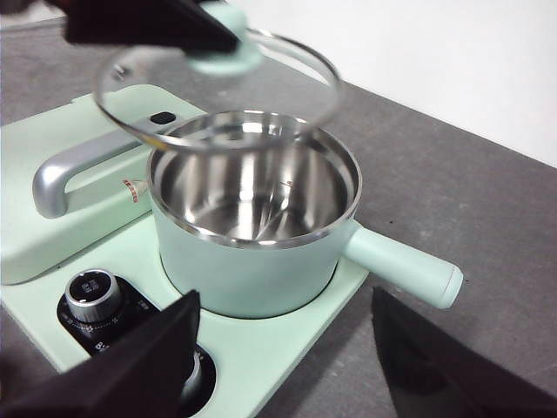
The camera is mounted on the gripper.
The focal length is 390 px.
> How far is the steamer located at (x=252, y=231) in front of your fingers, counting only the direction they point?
21 cm
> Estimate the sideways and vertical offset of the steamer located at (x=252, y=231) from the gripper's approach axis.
Left: 3 cm; down: 7 cm
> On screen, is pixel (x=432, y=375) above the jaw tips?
No
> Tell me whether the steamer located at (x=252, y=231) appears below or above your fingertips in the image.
Above
